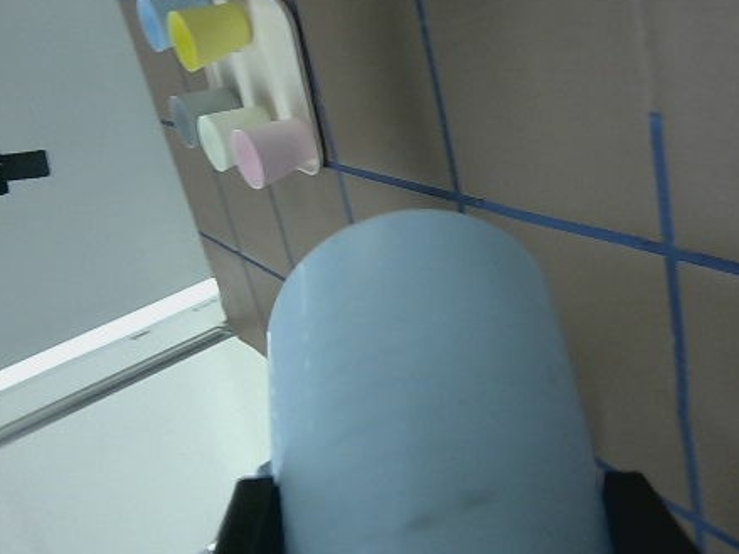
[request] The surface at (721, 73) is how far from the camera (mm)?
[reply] Roughly 457 mm
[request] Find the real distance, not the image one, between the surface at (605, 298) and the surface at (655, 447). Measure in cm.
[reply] Roughly 13.8 cm
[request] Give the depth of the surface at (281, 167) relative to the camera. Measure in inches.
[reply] Roughly 37.2 in
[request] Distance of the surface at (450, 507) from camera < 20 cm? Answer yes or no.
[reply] Yes
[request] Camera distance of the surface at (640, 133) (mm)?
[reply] Roughly 528 mm
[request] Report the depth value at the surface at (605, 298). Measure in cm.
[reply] Roughly 63.6 cm
